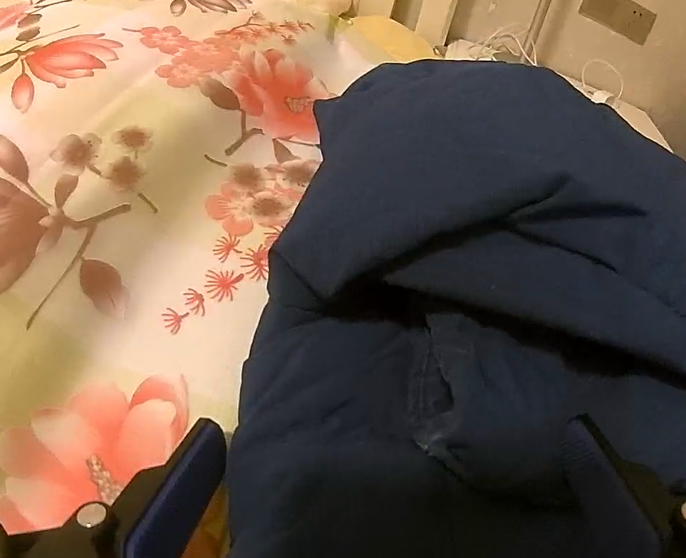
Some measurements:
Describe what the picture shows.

A crumpled navy garment rests on bedding printed with pink and brown flowers, with two gripper fingers in the foreground and white cables near the wall behind.

Farther one, the spot at pixel (645, 79) or the spot at pixel (516, 420)?

spot at pixel (645, 79)

Estimate how far from the lens the spot at pixel (579, 447) is. (Unit: cm)

8.8

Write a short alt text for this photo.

A dark blue garment lies on a flower-patterned bed, with gripper fingers at the bottom of the view.

Estimate the camera's range to the floral bedspread at (40, 234). (Unit: cm)

11.4

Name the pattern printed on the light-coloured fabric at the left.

Pink and brown flowers with leaves

